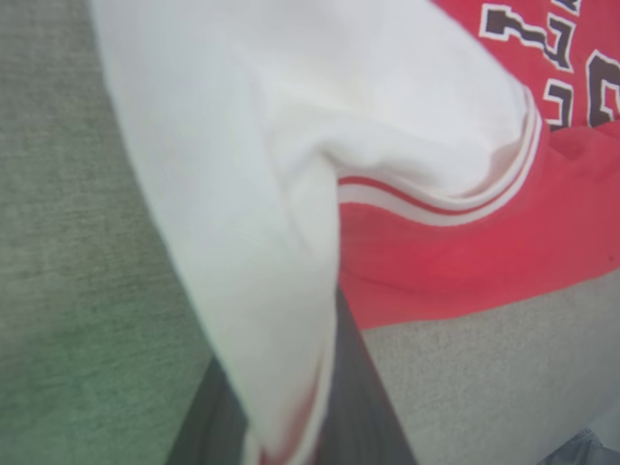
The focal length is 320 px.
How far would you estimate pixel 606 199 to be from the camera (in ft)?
0.535

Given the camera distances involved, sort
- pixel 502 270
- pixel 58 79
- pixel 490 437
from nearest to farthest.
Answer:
pixel 58 79 → pixel 502 270 → pixel 490 437

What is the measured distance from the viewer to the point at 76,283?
0.082 metres

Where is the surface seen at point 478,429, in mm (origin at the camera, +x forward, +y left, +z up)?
(157, -83, -97)

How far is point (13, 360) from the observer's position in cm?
7.8

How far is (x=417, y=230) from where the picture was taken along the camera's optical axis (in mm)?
116

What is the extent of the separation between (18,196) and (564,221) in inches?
8.20

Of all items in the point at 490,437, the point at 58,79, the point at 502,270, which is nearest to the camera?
the point at 58,79

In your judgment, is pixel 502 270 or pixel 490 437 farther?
pixel 490 437

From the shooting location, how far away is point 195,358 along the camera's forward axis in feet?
0.313

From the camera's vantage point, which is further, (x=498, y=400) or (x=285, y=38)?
(x=498, y=400)

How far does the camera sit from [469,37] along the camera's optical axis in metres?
0.117

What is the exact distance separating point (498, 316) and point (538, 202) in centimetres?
5.5

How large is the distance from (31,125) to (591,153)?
0.729ft

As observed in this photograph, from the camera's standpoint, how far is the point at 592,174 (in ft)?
0.508

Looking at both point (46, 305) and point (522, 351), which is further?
point (522, 351)

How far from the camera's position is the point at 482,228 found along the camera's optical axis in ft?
0.422

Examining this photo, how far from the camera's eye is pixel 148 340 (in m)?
0.090

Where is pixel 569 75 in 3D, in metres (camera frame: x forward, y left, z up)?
(0.144, -0.122, 0.074)

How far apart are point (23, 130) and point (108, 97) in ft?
0.070

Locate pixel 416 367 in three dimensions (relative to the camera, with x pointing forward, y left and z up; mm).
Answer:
(133, -44, -56)

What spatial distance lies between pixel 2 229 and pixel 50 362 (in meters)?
0.036
